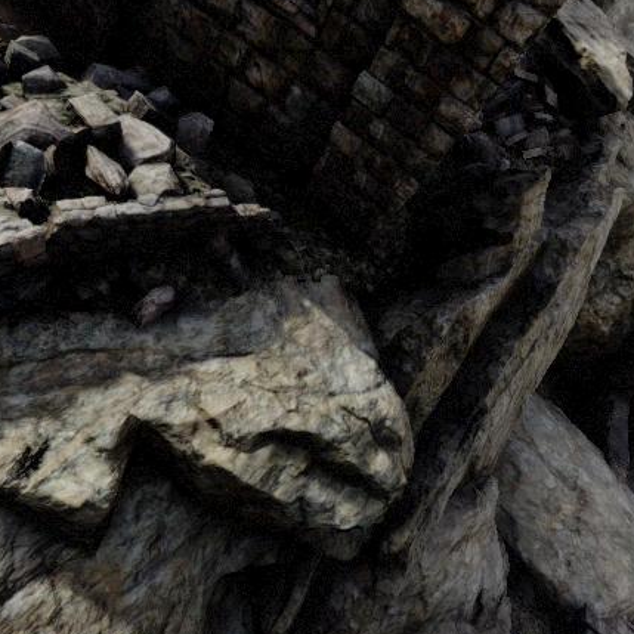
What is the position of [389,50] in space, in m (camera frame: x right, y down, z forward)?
(0.77, -2.93, 5.36)

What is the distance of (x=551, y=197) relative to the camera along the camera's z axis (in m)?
12.7

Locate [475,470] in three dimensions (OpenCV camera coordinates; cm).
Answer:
(313, 312, 986)

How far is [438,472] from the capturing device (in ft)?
24.4

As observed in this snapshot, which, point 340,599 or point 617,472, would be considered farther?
point 617,472

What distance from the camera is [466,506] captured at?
9558 mm

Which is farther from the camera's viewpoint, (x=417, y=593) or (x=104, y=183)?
(x=417, y=593)

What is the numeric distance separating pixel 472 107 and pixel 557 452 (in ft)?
41.8

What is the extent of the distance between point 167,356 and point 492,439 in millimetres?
7766

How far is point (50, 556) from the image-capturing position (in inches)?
152

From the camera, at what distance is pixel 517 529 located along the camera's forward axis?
13512 millimetres

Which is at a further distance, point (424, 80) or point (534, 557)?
point (534, 557)

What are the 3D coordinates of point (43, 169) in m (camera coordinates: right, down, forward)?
(-2.83, -1.52, 4.65)

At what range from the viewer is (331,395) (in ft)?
18.5

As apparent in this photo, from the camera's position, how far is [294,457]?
5.22 m

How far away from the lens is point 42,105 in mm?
4706

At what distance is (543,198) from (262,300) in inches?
231

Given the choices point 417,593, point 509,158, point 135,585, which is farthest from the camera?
point 509,158

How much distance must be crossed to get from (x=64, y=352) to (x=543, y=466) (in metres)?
14.0

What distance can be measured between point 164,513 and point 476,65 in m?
5.69

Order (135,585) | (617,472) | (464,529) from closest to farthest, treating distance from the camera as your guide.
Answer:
(135,585)
(464,529)
(617,472)

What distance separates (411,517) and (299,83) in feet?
20.5

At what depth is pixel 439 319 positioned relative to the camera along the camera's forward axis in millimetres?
6711
